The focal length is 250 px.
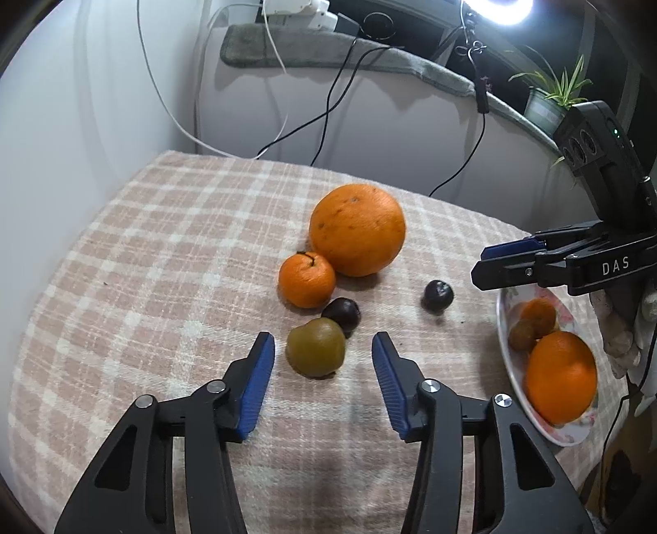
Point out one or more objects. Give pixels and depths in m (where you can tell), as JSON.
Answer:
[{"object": "bright ring lamp", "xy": [497, 10]}, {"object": "checked cloth", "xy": [164, 255], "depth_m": 0.169}, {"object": "green-brown fruit", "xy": [315, 347], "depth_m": 0.126}, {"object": "potted plant", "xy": [550, 98]}]

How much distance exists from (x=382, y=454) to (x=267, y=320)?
0.11m

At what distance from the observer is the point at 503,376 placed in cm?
15.5

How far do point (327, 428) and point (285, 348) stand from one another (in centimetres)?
5.3

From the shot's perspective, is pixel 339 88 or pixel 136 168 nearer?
pixel 136 168

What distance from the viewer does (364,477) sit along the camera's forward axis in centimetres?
9.9

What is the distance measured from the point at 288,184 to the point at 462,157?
0.38m

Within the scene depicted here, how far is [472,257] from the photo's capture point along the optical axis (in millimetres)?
254

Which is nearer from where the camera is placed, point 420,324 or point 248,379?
point 248,379

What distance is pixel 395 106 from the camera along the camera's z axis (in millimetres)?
354

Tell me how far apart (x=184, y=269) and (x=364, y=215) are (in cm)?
13.3

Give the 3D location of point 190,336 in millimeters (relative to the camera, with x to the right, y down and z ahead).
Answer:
(-80, 38, 134)

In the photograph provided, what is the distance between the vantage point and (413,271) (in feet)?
0.71

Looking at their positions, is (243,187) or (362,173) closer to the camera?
(243,187)

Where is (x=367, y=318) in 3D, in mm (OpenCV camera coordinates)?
(31, 32, 173)

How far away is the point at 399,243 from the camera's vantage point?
0.564 ft

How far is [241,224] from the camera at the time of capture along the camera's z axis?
8.19 inches

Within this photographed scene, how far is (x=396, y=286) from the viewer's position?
0.652ft
